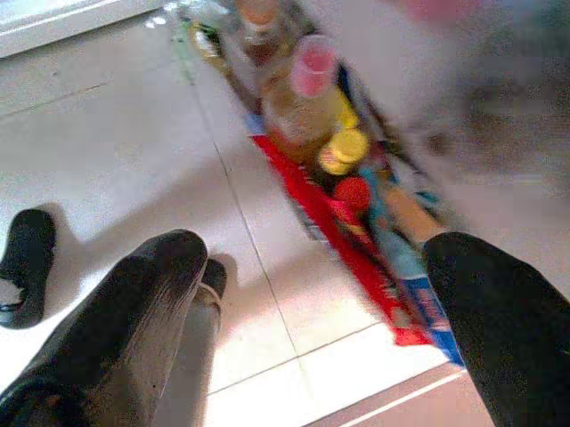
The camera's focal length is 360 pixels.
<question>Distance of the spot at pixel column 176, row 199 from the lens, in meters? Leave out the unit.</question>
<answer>0.636</answer>
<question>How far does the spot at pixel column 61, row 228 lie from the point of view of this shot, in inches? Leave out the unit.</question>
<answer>24.1</answer>
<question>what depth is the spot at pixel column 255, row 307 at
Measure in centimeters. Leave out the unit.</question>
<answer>62.6</answer>
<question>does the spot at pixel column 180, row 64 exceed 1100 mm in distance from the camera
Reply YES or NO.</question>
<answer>NO</answer>
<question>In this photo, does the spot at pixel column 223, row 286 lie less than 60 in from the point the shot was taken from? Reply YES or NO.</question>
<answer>YES</answer>
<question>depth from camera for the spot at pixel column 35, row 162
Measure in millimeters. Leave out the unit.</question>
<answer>619</answer>
